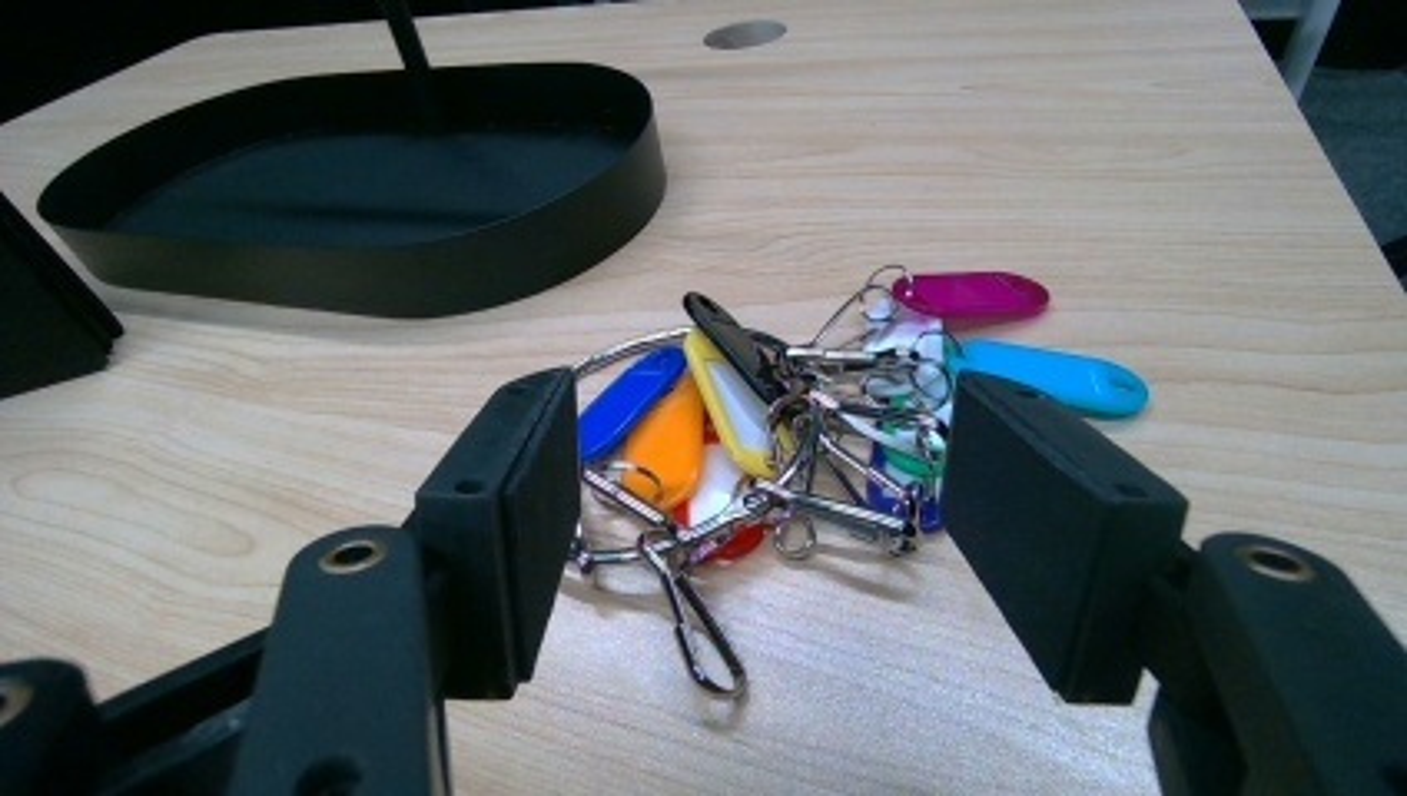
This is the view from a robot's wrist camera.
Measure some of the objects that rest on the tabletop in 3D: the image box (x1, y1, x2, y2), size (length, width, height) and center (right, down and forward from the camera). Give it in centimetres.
black plastic object: [939, 371, 1188, 703], [4.8, 1.6, 6.4], [5.0, 2.8, 11.4] cm

